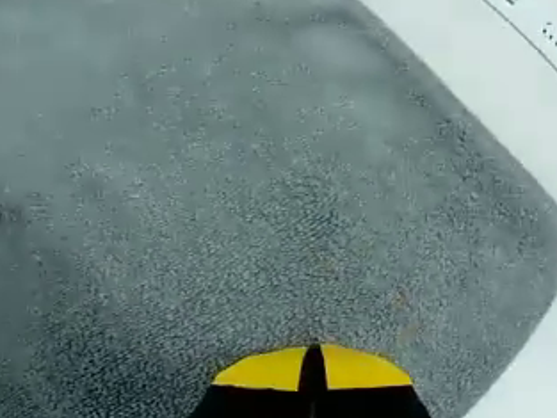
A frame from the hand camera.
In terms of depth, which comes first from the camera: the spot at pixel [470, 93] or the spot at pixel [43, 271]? the spot at pixel [43, 271]
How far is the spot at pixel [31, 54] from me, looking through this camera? 5.7in
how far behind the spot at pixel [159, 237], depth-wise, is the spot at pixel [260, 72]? 0.9in
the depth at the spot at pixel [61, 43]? 5.8in
